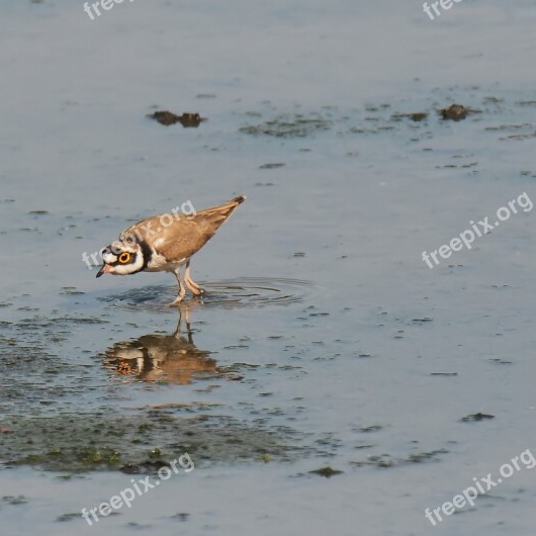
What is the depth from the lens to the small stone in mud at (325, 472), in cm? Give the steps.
Edges: (308, 473), (342, 472)
True size across the line of sight ≈ 23.2 cm
Size in pixels = sqrt((342 - 308)^2 + (473 - 472)^2) = 34 px
Focal length ≈ 1500 px
Distance = focal length * true size / size in pixels = 1500 * 23.2 / 34 = 1023.5 cm
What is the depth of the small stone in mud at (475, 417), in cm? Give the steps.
Edges: (460, 419), (495, 416)
True size across the line of sight ≈ 25.8 cm
Size in pixels = sqrt((495 - 460)^2 + (419 - 416)^2) = 35 px
Distance = focal length * true size / size in pixels = 1500 * 25.8 / 35 = 1105.7 cm
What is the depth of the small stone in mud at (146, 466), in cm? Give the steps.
Edges: (118, 468), (168, 465)
True size across the line of sight ≈ 34.1 cm
Size in pixels = sqrt((168 - 118)^2 + (468 - 465)^2) = 50 px
Distance = focal length * true size / size in pixels = 1500 * 34.1 / 50 = 1023.0 cm
